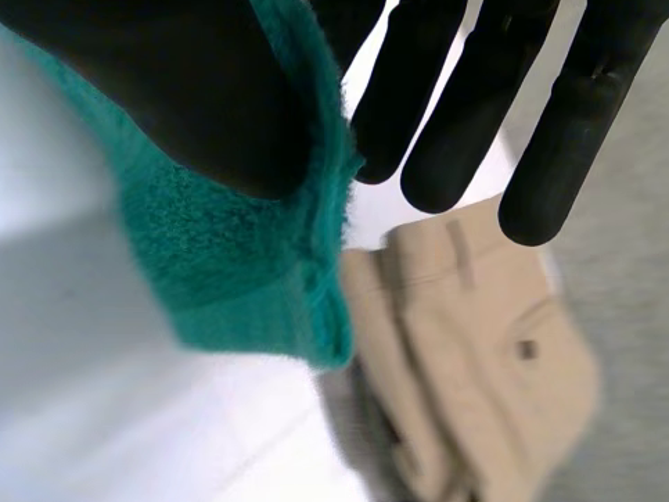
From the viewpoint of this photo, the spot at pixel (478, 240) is 15 inches away.
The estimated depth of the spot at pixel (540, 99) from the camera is 27 inches.
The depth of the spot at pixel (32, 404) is 10 inches.
